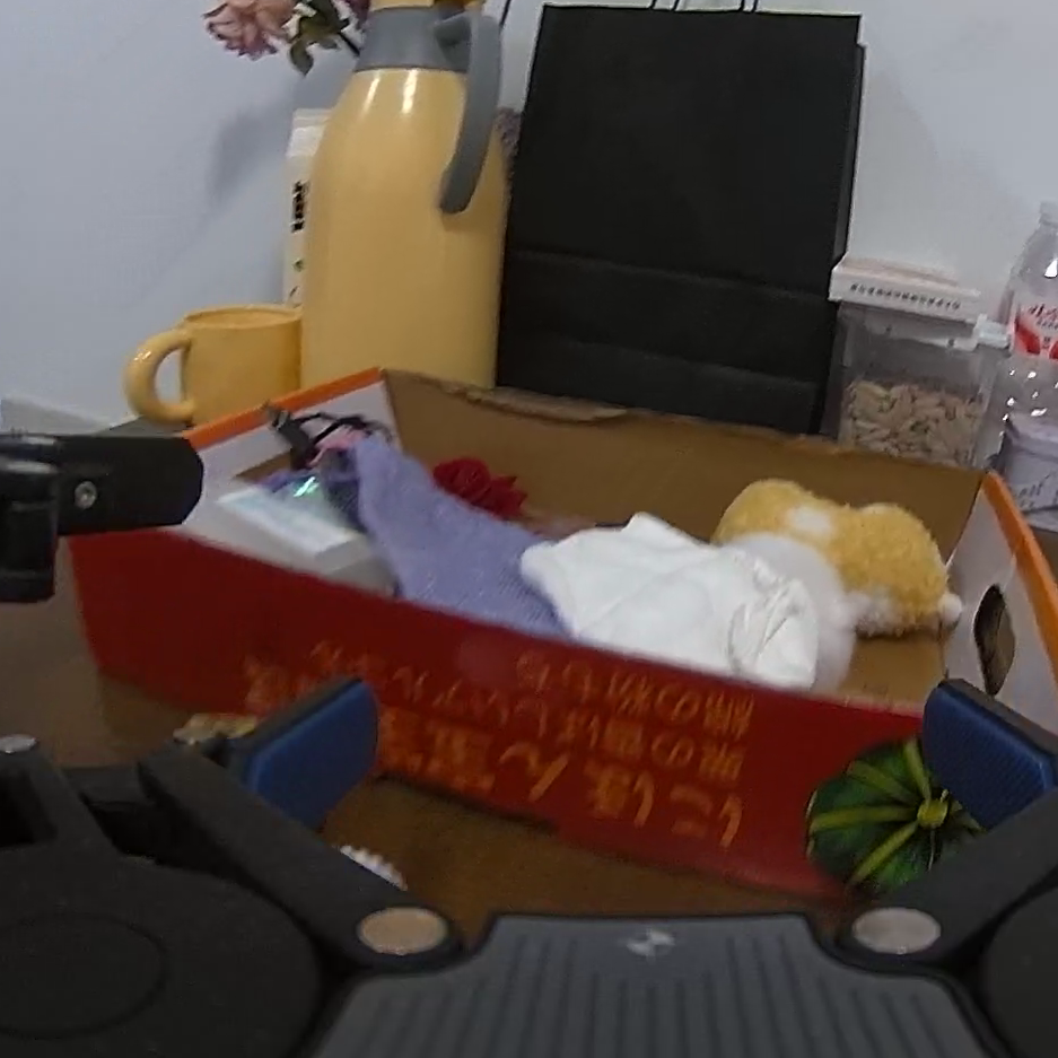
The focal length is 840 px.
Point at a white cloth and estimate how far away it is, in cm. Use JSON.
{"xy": [648, 591], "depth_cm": 26.6}
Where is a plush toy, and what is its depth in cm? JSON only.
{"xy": [886, 560], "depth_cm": 33.5}
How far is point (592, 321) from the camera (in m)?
0.617
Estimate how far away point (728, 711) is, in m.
0.192
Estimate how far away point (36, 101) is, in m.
0.880
